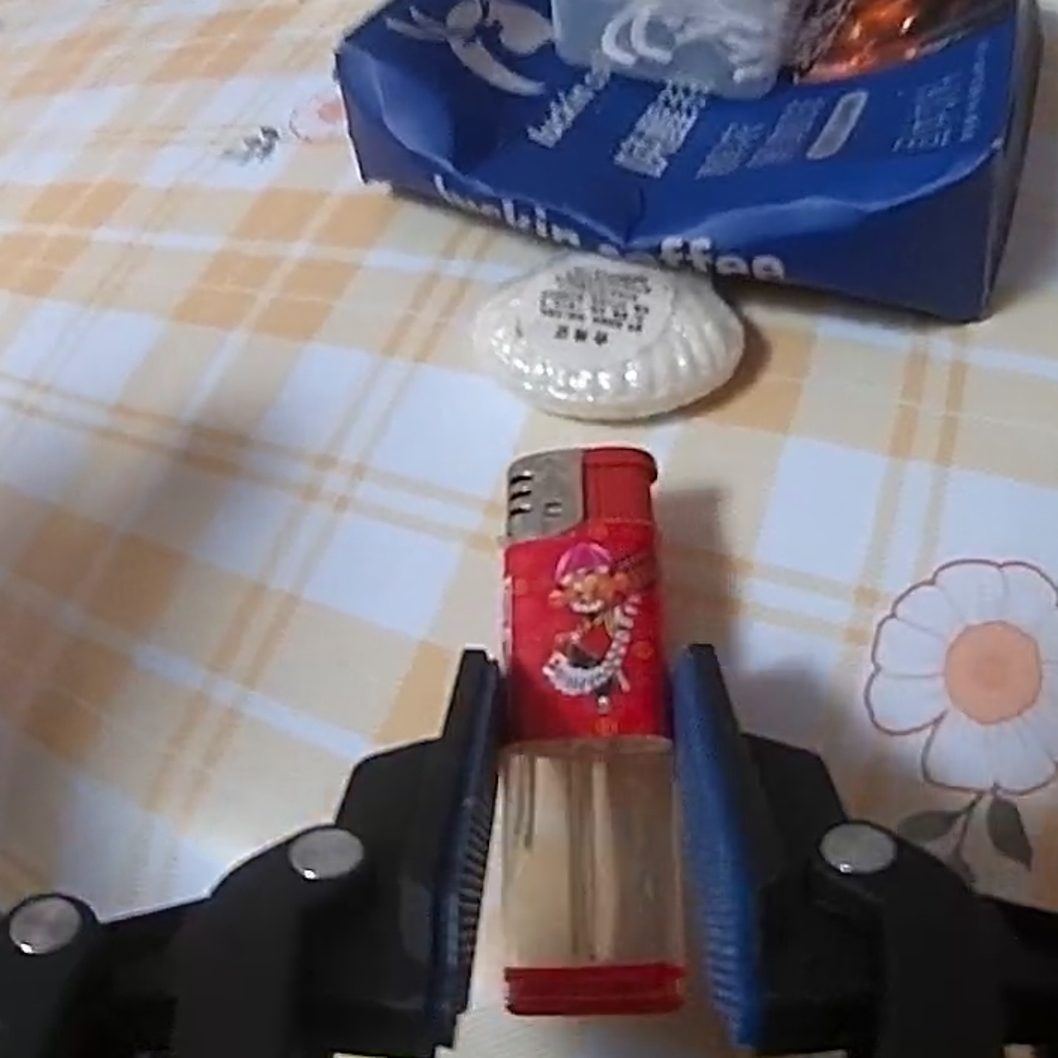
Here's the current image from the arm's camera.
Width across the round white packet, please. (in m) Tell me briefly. Around 0.031 meters, I'd say.
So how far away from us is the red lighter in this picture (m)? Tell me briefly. I'd estimate 0.118 meters.
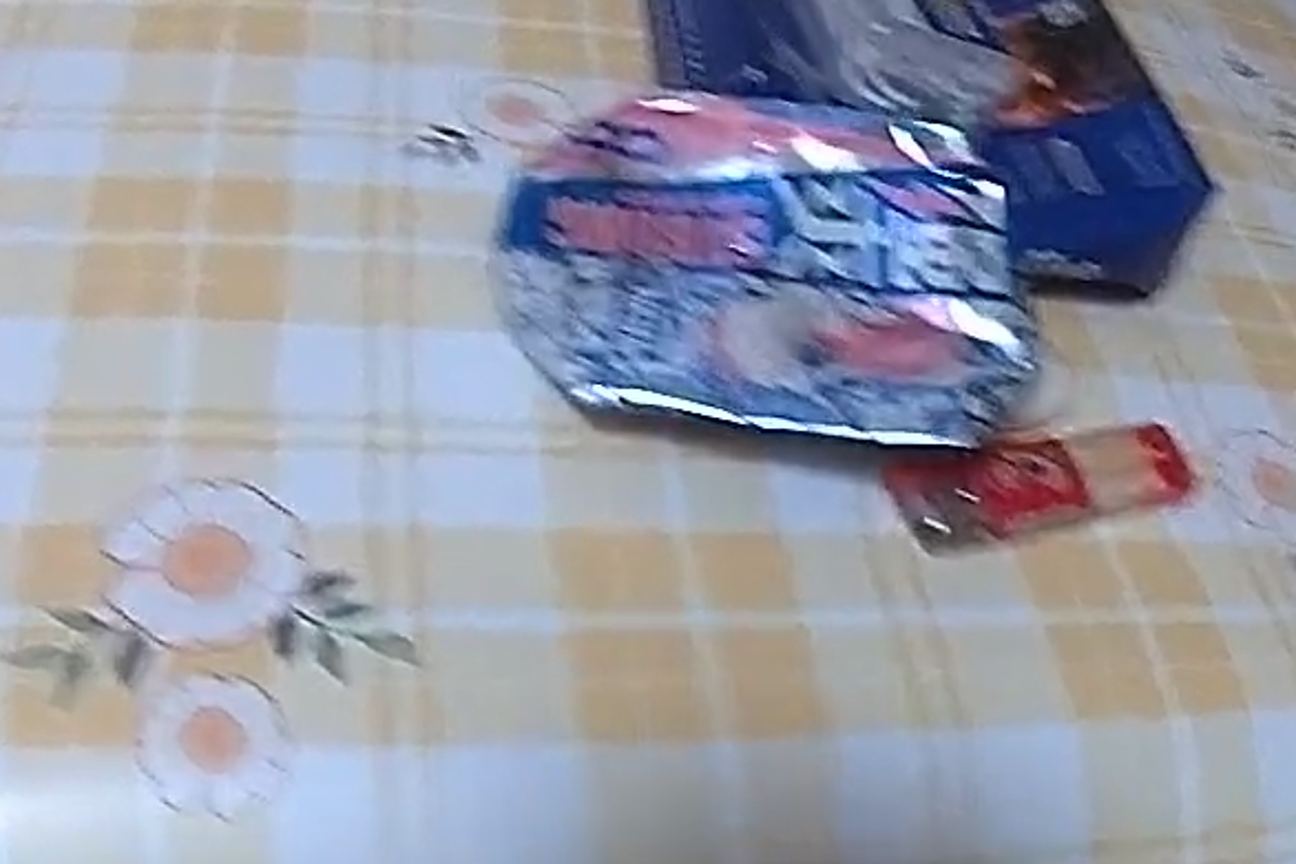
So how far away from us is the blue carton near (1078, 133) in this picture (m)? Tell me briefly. I'd estimate 0.382 meters.
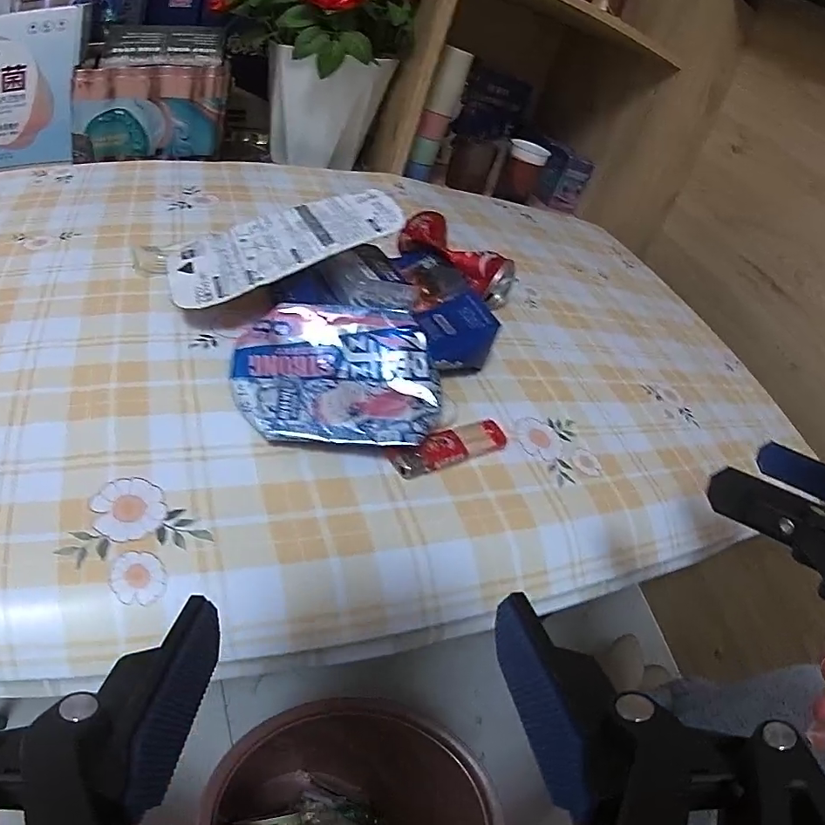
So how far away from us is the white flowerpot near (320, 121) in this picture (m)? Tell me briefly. I'd estimate 0.607 meters.
